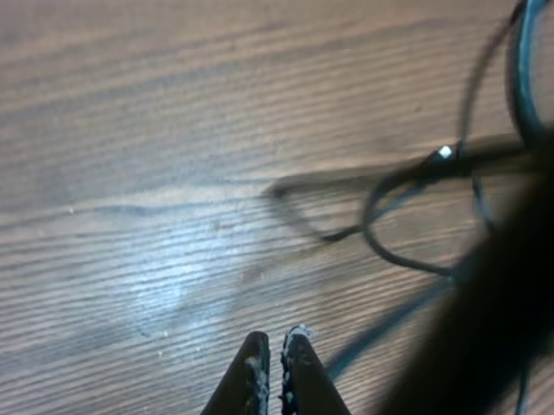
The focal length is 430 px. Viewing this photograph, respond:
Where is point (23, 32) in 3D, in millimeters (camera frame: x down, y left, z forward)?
(-111, 161, 271)

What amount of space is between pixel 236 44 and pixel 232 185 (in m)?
0.11

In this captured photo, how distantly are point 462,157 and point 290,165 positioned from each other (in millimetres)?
149

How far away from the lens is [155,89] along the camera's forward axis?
28.5cm

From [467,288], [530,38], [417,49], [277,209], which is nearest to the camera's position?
[277,209]

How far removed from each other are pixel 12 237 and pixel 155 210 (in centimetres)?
7.6

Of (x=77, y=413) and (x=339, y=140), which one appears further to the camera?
(x=339, y=140)

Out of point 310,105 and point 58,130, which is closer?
point 58,130

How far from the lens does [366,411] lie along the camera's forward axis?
0.838ft

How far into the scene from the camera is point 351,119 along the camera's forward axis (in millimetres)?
324

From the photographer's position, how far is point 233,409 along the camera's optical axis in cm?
6.2

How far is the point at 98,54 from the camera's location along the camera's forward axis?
0.921ft

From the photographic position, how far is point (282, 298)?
0.26 m

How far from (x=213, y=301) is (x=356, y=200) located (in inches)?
4.78

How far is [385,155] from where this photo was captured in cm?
32.2

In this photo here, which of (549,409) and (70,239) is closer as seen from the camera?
(70,239)

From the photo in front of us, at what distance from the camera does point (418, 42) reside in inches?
14.70

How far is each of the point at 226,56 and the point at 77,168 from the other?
0.432 feet

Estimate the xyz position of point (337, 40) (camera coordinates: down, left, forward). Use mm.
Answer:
(-136, -50, 346)

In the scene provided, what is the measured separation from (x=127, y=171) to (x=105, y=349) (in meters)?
0.10

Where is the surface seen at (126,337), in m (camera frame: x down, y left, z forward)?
(0.070, 0.081, 0.231)

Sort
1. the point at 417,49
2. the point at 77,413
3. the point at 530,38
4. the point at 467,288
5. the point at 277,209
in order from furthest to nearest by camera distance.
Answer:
the point at 530,38
the point at 417,49
the point at 467,288
the point at 277,209
the point at 77,413

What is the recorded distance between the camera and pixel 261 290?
26.1 cm
